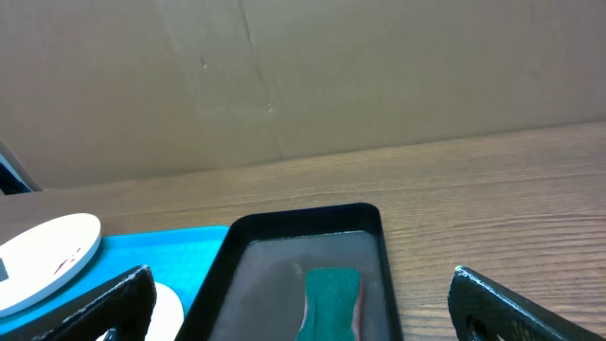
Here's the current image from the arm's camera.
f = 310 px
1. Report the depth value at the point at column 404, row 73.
53.6 cm
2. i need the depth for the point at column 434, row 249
34.3 cm
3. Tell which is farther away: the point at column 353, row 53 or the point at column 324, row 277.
The point at column 353, row 53
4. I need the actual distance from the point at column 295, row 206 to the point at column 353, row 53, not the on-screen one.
28.1 cm
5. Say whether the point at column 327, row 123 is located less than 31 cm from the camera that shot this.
No
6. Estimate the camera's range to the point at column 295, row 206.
48.3 cm
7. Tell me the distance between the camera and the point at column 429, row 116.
56.8 cm
